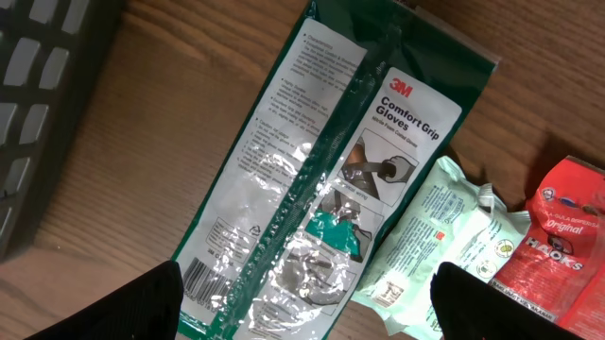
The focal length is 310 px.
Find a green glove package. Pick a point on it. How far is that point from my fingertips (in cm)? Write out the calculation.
Where the fingertips would meet: pixel (301, 279), depth ≈ 9.5 cm
Green glove package: pixel (372, 88), depth ≈ 21.1 cm
Ahead = object depth − fingertip depth = 21.1 − 9.5 = 11.6 cm
Right of the fingertips ≈ 4.8 cm
Down from the fingertips ≈ -9.0 cm
Distance = √(ahead² + right² + down²) = √(11.6² + 4.8² + (-9.0)²) = 15.4 cm
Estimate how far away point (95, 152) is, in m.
0.242
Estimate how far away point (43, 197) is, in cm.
24.1
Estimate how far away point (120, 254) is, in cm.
25.2
